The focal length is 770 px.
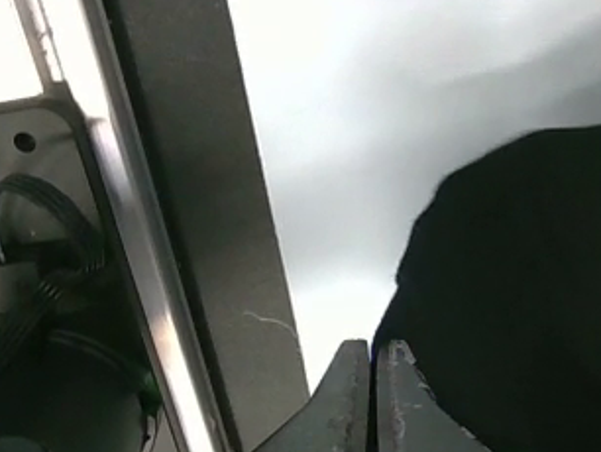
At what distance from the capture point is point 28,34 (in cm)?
23.4

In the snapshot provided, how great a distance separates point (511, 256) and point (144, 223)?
119mm

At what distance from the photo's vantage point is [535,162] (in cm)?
23.9

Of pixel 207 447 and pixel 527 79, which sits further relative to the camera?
pixel 207 447

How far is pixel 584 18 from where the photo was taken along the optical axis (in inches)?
9.01

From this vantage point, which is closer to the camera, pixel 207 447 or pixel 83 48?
pixel 83 48

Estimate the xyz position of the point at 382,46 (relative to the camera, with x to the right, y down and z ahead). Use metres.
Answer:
(0.025, -0.054, 0.234)

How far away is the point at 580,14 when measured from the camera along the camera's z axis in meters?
0.229

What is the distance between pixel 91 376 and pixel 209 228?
6.0cm

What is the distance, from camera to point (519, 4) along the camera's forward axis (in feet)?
0.748

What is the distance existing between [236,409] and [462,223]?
0.115 m

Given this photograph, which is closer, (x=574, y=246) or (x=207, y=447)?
(x=574, y=246)

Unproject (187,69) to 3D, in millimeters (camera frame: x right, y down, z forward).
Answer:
(-34, -47, 241)

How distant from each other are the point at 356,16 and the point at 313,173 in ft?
0.166

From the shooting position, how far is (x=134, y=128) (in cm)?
24.9

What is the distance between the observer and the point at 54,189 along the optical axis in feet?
0.814

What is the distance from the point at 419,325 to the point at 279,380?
0.062 meters

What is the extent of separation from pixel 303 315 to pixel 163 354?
0.164 ft

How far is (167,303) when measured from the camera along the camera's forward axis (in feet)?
0.867

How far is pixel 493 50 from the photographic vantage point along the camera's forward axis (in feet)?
0.765

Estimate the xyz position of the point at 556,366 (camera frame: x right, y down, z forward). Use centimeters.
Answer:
(8.9, 4.9, 25.8)
